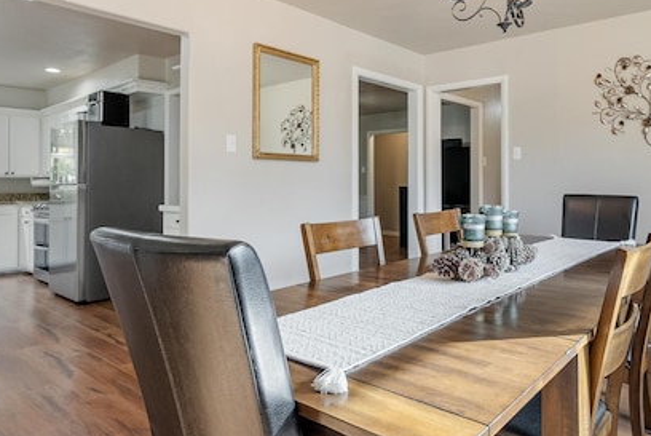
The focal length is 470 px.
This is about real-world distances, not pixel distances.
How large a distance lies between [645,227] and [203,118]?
3077 millimetres

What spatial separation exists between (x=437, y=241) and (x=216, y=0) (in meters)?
2.96

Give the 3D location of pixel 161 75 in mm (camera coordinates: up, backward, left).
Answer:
(1383, -4714, 1545)

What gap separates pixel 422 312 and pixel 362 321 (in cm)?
16

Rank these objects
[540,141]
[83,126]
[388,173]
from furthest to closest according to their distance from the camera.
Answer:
[388,173], [83,126], [540,141]

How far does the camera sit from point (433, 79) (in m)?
4.27

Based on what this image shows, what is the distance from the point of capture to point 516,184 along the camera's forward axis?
12.3ft

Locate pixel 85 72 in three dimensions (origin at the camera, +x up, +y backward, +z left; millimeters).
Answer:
(1610, -5466, 2585)

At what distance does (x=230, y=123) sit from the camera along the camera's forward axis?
2.99m

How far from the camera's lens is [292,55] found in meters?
3.26

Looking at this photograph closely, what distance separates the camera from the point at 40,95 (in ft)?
21.6

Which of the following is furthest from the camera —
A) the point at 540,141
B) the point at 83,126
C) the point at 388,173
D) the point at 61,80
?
the point at 388,173

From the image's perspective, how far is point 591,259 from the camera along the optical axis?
187 cm

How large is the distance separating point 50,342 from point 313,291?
269cm

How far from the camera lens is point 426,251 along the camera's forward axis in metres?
2.13

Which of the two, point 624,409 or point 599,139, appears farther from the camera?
point 599,139

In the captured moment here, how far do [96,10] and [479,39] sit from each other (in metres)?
2.79

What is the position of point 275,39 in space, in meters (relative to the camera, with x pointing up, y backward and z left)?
(1.21, -3.18, 0.33)

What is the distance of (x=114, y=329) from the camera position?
3.71 metres

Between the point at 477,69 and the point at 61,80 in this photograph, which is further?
the point at 61,80

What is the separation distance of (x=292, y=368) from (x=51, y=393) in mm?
2229

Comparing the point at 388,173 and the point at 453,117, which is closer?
the point at 453,117

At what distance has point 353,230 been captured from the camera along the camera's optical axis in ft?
6.45
